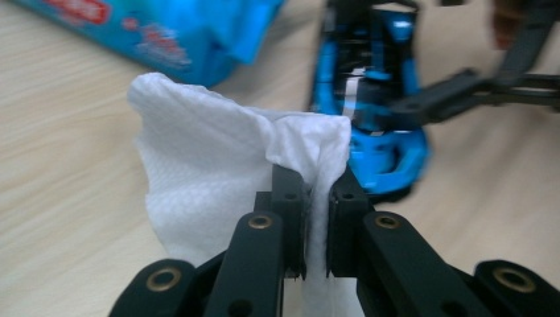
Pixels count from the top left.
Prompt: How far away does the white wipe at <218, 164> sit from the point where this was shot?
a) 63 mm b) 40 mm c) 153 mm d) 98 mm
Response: d) 98 mm

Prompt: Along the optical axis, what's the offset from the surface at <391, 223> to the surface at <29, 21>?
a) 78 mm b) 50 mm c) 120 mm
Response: c) 120 mm

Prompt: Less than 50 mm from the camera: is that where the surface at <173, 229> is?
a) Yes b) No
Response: b) No

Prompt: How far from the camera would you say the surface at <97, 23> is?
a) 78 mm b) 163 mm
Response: b) 163 mm

